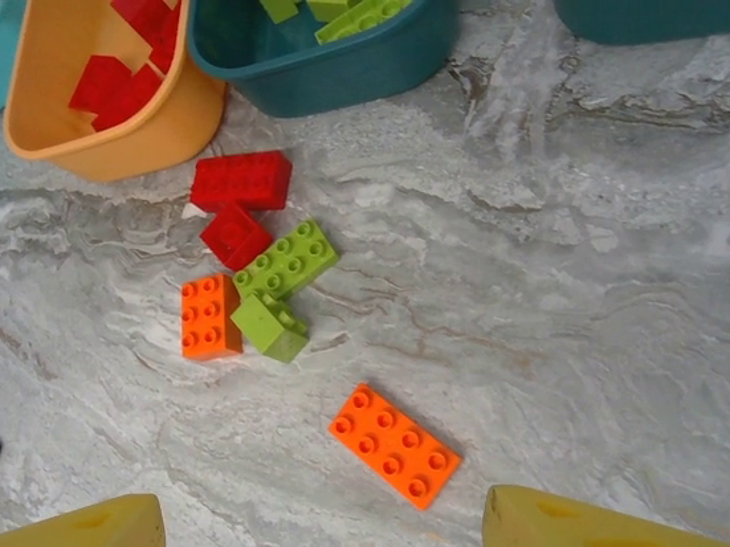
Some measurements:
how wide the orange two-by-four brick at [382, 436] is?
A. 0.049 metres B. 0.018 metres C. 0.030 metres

C.

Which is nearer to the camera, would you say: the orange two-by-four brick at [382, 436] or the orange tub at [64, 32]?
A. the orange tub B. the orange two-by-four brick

B.

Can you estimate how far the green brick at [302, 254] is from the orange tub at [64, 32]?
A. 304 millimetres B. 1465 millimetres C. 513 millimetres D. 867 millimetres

A.

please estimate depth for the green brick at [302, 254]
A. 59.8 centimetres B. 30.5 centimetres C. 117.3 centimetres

B.

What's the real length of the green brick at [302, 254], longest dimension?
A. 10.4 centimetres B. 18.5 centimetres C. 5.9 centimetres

C.

